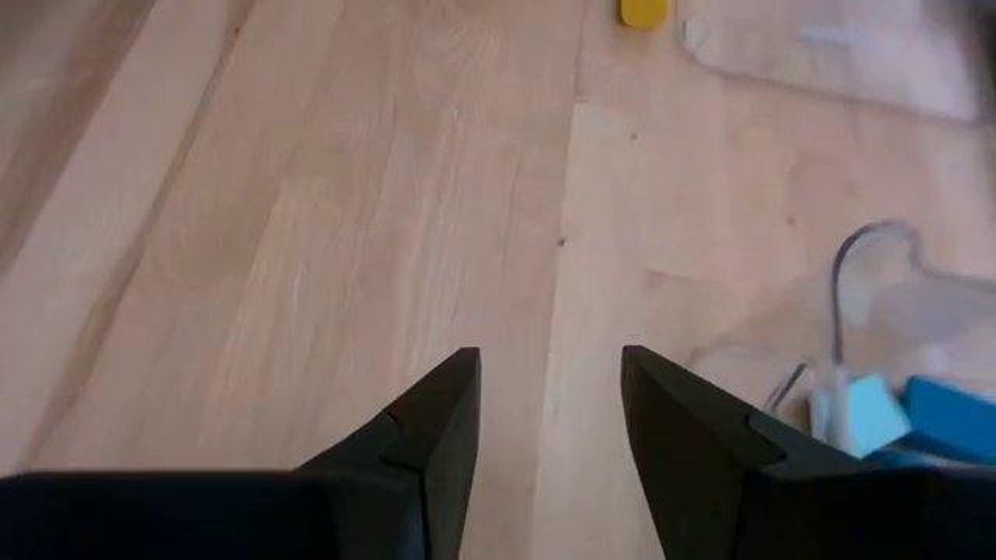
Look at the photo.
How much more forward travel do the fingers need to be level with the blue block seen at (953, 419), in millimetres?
roughly 97 mm
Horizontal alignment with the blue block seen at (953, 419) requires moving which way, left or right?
right
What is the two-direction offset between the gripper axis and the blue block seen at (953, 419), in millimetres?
right: 195 mm, down: 82 mm
